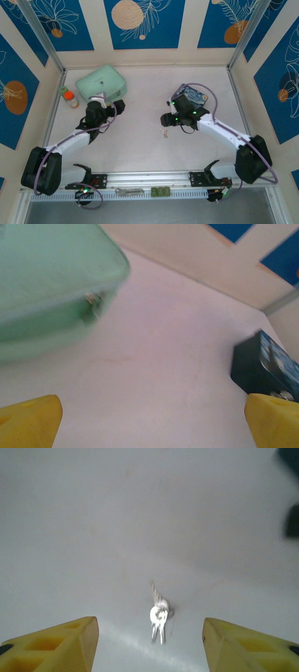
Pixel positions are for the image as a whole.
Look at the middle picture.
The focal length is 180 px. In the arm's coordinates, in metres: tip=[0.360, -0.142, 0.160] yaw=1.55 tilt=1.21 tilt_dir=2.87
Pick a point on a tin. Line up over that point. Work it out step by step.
Tin: pixel (259, 364)
Going straight down, the gripper lands at: (77, 444)
Gap right in the picture ≈ 0.283 m
Gap up in the picture ≈ 0.142 m
Picture right, in the arm's axes = (cos(yaw), sin(yaw)) = (cos(1.55), sin(1.55)) = (0.021, 1.000)
Picture up, in the arm's axes = (-sin(yaw), cos(yaw)) = (-1.000, 0.021)
Move = gap right × picture right + gap up × picture up = 0.283 × (0.021, 1.000) + 0.142 × (-1.000, 0.021) = (-0.136, 0.286) m
Target = tip + move = (0.360, -0.142) + (-0.136, 0.286) = (0.224, 0.144) m
Length of the move = √((-0.136)² + 0.286²) = 0.317 m
Lined up to begin with (within 0.02 m)? 0.317 ≥ 0.02, so no
